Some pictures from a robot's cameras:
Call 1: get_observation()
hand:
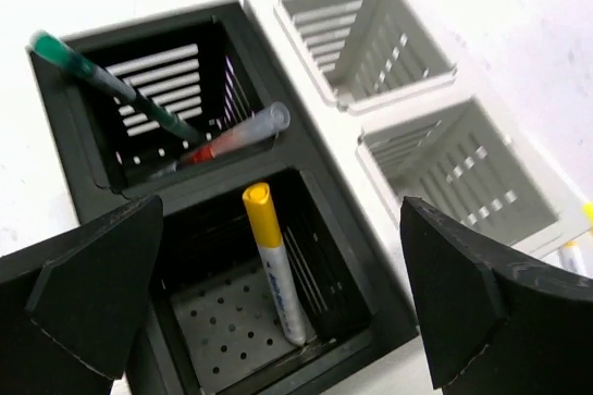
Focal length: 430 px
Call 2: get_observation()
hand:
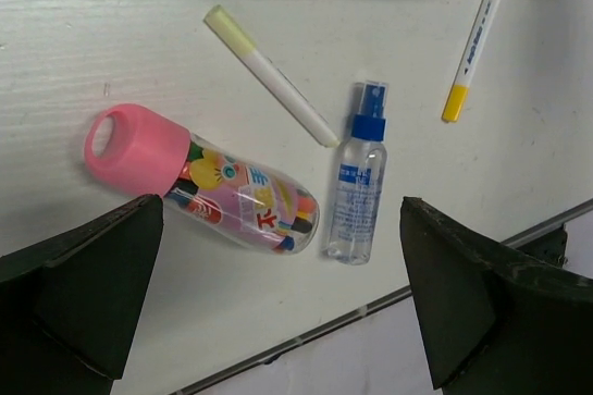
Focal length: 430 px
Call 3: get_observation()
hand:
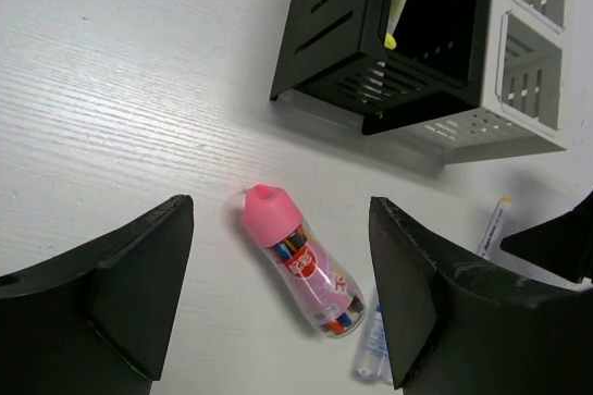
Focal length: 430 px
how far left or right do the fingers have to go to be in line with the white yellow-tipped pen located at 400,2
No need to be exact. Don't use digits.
Right eight centimetres.
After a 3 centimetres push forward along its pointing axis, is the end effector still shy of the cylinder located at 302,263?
Yes.
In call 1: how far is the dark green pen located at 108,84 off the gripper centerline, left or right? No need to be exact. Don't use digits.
Left nine centimetres.
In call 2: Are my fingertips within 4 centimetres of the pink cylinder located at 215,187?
No.
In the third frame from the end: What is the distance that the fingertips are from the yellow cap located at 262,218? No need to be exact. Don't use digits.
Four centimetres.
